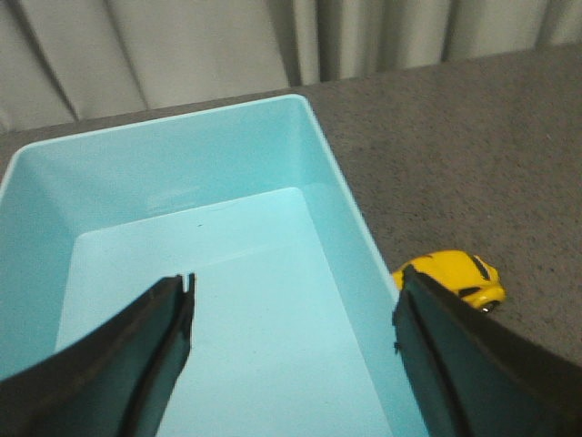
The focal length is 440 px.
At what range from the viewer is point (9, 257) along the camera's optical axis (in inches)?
12.18

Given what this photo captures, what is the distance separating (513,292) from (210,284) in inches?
9.38

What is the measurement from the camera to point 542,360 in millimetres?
71

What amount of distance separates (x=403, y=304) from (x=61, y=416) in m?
0.08

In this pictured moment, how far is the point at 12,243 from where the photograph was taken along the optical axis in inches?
12.47

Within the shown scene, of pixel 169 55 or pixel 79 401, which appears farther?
pixel 169 55

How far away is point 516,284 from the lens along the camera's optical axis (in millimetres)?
348

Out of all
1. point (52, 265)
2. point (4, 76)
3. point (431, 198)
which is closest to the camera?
point (52, 265)

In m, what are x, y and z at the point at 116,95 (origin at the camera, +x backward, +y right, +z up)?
(-0.551, -0.215, 0.127)

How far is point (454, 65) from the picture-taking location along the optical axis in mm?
605

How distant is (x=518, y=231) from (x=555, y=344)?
105mm

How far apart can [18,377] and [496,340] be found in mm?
77

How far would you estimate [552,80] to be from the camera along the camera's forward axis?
0.55 metres

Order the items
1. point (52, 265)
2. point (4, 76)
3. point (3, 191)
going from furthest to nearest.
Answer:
point (4, 76)
point (52, 265)
point (3, 191)

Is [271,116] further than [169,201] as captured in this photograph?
No

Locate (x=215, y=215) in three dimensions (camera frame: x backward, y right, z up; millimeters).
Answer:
(-428, -73, -16)

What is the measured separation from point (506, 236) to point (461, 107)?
201mm

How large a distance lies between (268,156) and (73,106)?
0.29m

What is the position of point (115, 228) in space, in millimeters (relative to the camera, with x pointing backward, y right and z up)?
(-427, -168, -29)

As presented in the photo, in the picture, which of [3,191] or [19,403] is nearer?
[19,403]

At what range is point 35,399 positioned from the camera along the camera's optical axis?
0.06m

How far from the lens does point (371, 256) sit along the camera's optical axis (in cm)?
25.5

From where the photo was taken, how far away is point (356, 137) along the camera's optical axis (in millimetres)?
505
